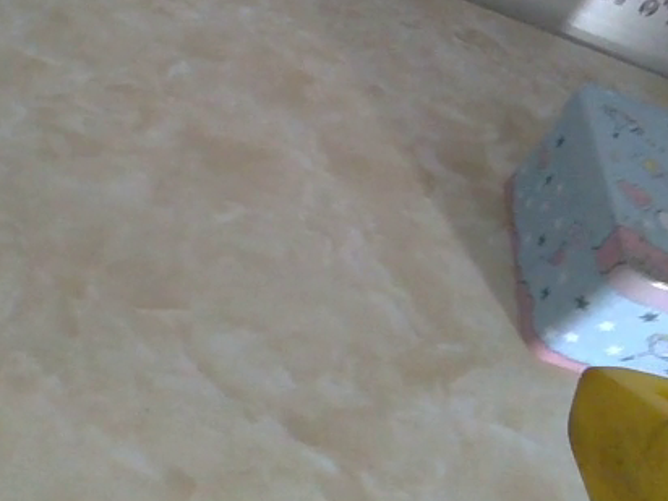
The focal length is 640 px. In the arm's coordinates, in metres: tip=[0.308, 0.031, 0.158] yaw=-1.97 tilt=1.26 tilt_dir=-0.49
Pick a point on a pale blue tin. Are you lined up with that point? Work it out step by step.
Pale blue tin: pixel (649, 226)
Spot straight below the gripper: below the picture
Offset right in the picture ≈ 0.194 m
Offset up in the picture ≈ 0.130 m
Picture right, in the arm's axes = (cos(yaw), sin(yaw)) = (cos(-1.97), sin(-1.97)) = (-0.389, -0.921)
Picture up, in the arm's axes = (-sin(yaw), cos(yaw)) = (0.921, -0.389)
Move = offset right × picture right + offset up × picture up = 0.194 × (-0.389, -0.921) + 0.130 × (0.921, -0.389) = (0.044, -0.229) m
Goal = tip + move = (0.308, 0.031) + (0.044, -0.229) = (0.352, -0.198) m
Distance to move = √(0.044² + (-0.229)²) = 0.233 m
Lined up (within 0.02 m)? 0.233 ≥ 0.02, so no
